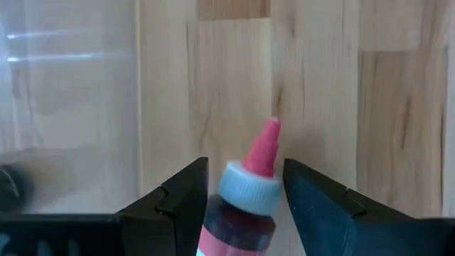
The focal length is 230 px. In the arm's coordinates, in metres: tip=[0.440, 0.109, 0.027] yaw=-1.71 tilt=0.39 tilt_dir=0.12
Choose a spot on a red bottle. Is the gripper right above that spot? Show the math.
Red bottle: at (239, 223)
Spot straight below the gripper: (250, 170)
Offset right in the picture ≈ -0.004 m
Offset up in the picture ≈ -0.021 m
Picture right, in the arm's axes = (cos(yaw), sin(yaw)) = (cos(-1.71), sin(-1.71)) = (-0.139, -0.990)
Picture up, in the arm's axes = (-sin(yaw), cos(yaw)) = (0.990, -0.139)
Move = offset right × picture right + offset up × picture up = -0.004 × (-0.139, -0.990) + (-0.021) × (0.990, -0.139) = (-0.020, 0.007) m
Target = tip + move = (0.440, 0.109) + (-0.020, 0.007) = (0.420, 0.116) m
Distance to move = √((-0.020)² + 0.007²) = 0.021 m
Lined up (within 0.02 m)? 0.021 ≥ 0.02, so no
